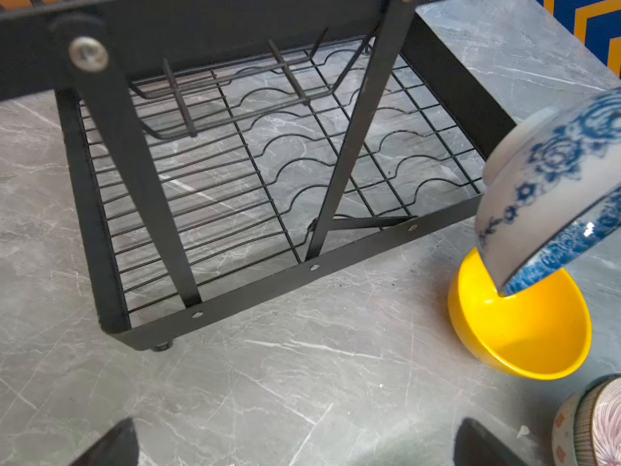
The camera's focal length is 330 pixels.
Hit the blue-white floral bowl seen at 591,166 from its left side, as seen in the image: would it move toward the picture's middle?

no

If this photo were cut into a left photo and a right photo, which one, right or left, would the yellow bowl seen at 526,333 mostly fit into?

right

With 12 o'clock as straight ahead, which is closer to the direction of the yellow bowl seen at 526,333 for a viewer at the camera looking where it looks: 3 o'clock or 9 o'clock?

3 o'clock

